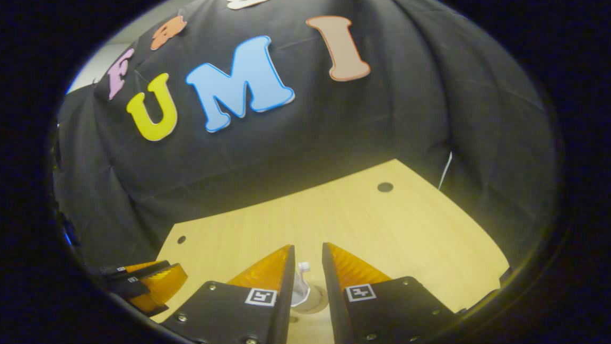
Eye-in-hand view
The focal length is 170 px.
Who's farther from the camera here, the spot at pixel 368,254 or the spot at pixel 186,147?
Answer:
spot at pixel 186,147
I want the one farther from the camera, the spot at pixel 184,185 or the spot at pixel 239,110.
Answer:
spot at pixel 184,185
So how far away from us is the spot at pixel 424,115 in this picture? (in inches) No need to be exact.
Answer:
21
